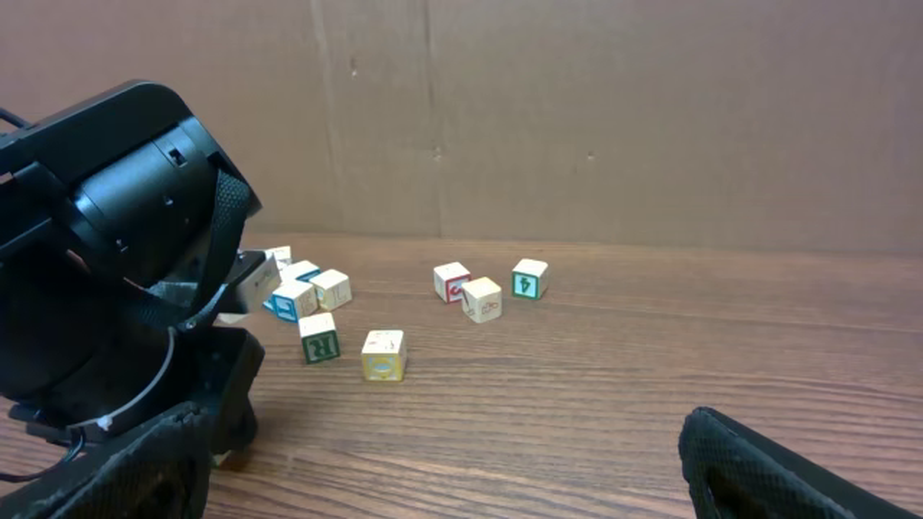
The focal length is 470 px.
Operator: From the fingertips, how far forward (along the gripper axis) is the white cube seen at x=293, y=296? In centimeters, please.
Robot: 33 centimeters.
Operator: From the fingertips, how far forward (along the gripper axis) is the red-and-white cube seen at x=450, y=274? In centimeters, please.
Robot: 36 centimeters.
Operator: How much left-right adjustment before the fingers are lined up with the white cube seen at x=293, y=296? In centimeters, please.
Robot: 16 centimeters to the left.
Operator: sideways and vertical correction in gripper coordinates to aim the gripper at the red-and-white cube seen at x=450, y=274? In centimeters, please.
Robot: 1 centimeter to the left / 14 centimeters down.
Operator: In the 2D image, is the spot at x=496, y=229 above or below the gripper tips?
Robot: In the 2D image, the spot at x=496, y=229 is above the gripper tips.
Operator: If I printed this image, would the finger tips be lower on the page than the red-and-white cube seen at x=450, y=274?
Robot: Yes.
